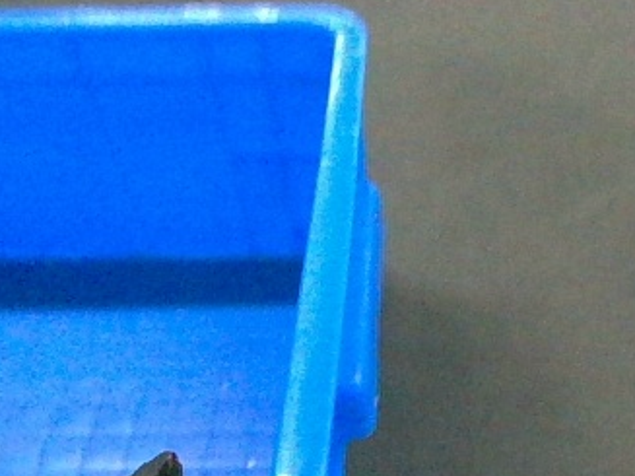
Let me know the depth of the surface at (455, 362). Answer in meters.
0.434 m
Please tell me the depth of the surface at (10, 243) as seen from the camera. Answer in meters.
0.499 m
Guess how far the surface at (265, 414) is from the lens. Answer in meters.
0.409 m
